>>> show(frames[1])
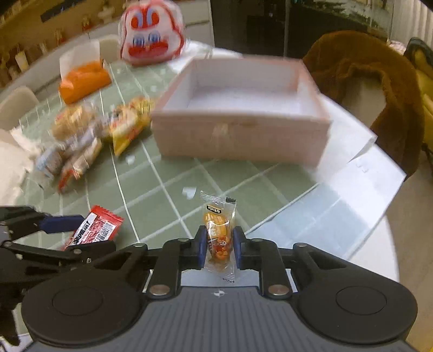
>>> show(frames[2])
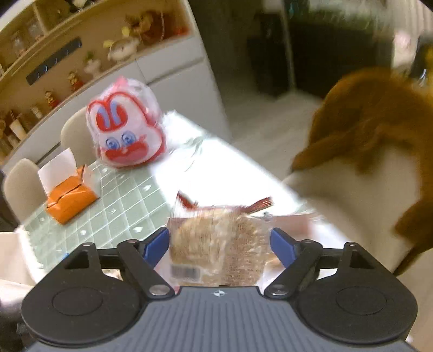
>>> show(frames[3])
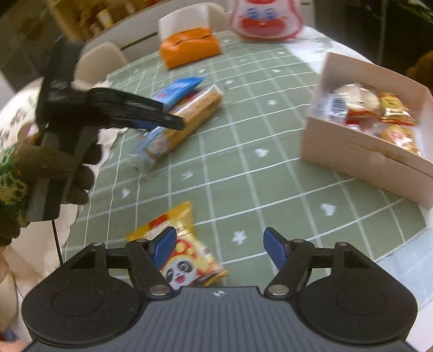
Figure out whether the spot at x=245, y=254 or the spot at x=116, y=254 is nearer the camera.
The spot at x=116, y=254
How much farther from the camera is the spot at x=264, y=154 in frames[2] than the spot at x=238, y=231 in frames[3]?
130.2 cm
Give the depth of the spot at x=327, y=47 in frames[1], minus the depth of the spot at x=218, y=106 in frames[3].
16.5 cm
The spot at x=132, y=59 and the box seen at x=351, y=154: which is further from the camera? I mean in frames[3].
The spot at x=132, y=59
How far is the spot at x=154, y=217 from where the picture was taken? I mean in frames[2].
Approx. 36.1 cm
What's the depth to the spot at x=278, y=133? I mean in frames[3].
Approx. 26.0 cm
